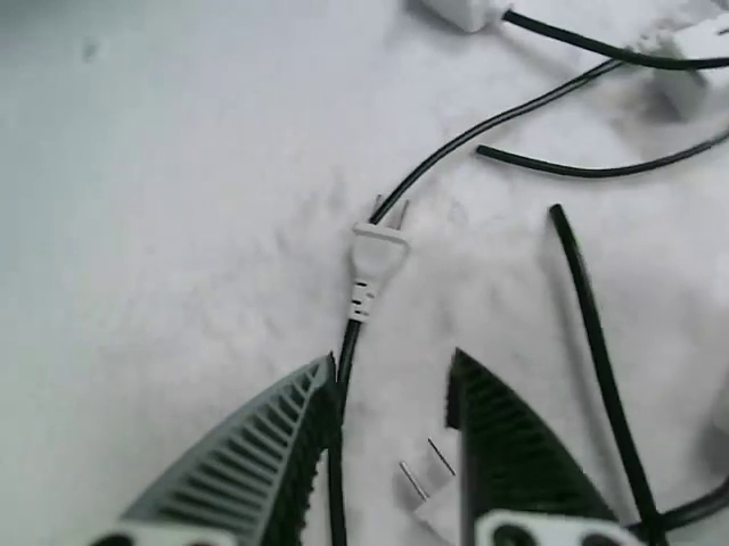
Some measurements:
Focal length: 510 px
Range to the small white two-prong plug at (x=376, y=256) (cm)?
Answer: About 19.8 cm from the camera.
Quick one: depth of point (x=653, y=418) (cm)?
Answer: About 16.4 cm.
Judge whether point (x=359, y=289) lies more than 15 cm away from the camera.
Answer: yep
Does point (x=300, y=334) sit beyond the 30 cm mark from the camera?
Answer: nope
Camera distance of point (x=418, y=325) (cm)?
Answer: Point (x=418, y=325) sits about 19.4 cm away.
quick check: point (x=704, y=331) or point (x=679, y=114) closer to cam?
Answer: Point (x=704, y=331) is closer to the camera.
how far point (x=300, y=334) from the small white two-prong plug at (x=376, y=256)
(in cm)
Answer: Roughly 4.4 cm in a straight line.
